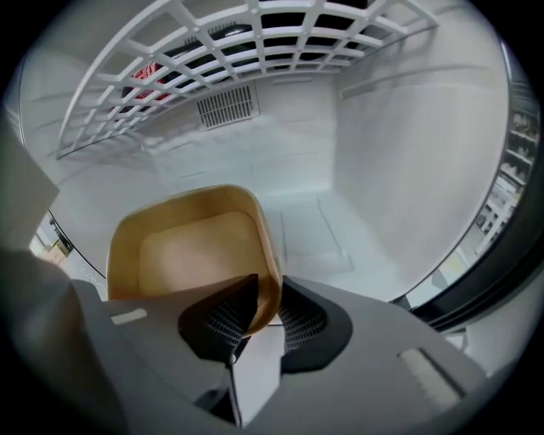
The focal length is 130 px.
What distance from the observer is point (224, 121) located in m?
0.176

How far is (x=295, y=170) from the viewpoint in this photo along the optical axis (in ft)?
0.711

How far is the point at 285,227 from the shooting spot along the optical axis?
19.2cm

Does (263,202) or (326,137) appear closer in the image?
(326,137)

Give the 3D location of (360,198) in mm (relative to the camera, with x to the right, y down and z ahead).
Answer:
(113, -19, 142)

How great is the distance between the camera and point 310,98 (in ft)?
0.487

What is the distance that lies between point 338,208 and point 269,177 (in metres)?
0.130

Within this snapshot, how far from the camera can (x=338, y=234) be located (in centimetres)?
15.8

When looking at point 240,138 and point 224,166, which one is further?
point 224,166

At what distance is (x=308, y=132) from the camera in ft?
0.586

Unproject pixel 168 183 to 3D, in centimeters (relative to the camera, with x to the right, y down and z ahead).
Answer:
(-23.2, -6.9, 24.3)

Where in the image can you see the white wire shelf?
(256,48)

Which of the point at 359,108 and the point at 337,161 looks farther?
the point at 337,161

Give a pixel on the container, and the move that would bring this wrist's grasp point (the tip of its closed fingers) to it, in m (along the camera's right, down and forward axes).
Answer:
[191,251], offset (-0.086, -0.009, 0.027)

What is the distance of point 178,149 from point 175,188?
89 millimetres

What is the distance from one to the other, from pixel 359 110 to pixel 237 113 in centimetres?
17.0

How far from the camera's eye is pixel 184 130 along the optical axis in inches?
7.12

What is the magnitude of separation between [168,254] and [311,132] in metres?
0.266

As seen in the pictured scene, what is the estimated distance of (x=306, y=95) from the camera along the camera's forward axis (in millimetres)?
146
